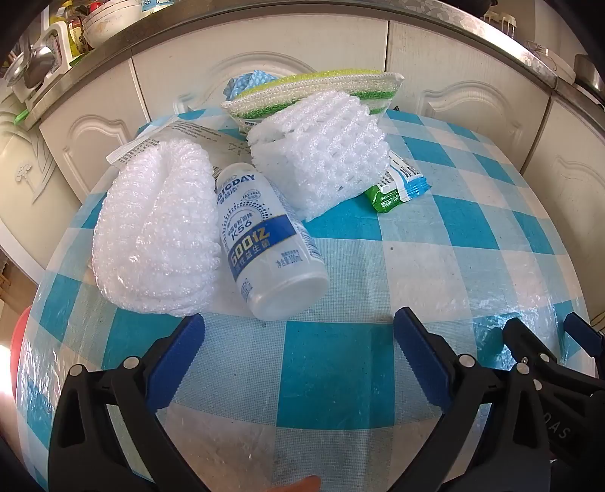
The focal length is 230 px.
**Question:** Before I pick it up, is the small white bottle wider than 1.5 centimetres? (yes/no)
**Answer:** Yes.

